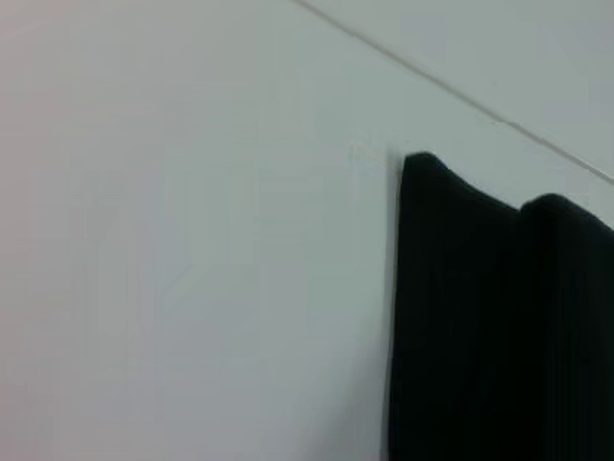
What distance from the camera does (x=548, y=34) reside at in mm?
481

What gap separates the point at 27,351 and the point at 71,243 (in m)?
0.037

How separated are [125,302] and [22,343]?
31mm

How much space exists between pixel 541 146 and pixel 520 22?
0.098m

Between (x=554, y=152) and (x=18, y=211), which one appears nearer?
(x=18, y=211)

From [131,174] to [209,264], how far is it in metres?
0.035

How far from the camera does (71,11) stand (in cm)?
29.5

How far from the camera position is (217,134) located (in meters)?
0.296

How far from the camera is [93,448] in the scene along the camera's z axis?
205mm

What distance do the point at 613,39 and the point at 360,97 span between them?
243 mm

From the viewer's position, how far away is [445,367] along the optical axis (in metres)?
0.279

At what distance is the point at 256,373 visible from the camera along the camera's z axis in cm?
24.3

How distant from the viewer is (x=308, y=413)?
24.4cm

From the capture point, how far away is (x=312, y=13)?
1.222 ft

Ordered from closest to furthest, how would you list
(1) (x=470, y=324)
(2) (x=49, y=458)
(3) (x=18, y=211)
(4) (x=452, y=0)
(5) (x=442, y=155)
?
(2) (x=49, y=458) → (3) (x=18, y=211) → (1) (x=470, y=324) → (5) (x=442, y=155) → (4) (x=452, y=0)

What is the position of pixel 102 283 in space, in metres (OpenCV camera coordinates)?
(-0.053, 0.014, 0.236)

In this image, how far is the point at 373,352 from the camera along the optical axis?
0.888 feet

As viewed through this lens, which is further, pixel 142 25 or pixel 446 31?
pixel 446 31

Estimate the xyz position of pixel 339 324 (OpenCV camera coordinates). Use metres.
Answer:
(0.010, 0.029, 0.271)

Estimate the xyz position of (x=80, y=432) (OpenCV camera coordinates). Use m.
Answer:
(-0.051, 0.046, 0.205)

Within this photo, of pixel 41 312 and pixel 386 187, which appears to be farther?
pixel 386 187

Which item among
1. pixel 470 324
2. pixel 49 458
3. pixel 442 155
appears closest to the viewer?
pixel 49 458

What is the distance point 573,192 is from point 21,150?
0.791ft
